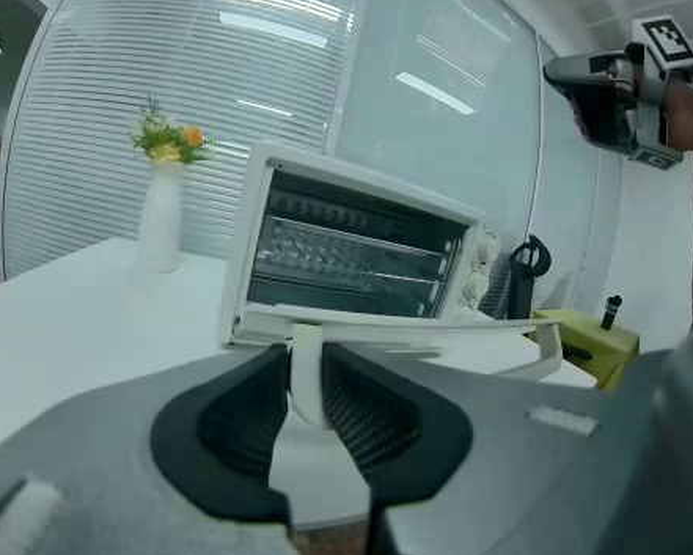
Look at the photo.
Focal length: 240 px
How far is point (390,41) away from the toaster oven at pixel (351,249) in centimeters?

79 cm.

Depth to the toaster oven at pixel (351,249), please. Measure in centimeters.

35 cm.

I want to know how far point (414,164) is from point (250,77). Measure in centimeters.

59 cm.

